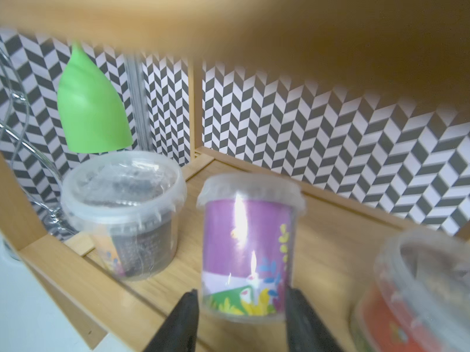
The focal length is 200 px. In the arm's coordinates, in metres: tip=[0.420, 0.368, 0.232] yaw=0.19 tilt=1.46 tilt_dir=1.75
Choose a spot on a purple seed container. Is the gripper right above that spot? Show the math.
Purple seed container: pixel (248, 246)
Spot straight below the gripper: (232, 296)
Offset right in the picture ≈ 0.005 m
Offset up in the picture ≈ 0.011 m
Picture right, in the arm's axes = (cos(yaw), sin(yaw)) = (cos(0.19), sin(0.19)) = (0.982, 0.189)
Picture up, in the arm's axes = (-sin(yaw), cos(yaw)) = (-0.189, 0.982)
Move = offset right · picture right + offset up · picture up = 0.005 · (0.982, 0.189) + 0.011 · (-0.189, 0.982) = (0.003, 0.012) m
New position = tip + move = (0.420, 0.368) + (0.003, 0.012) = (0.423, 0.380) m
Length of the move = √(0.003² + 0.012²) = 0.012 m
Lined up (within 0.02 m)? 0.012 < 0.02, so yes
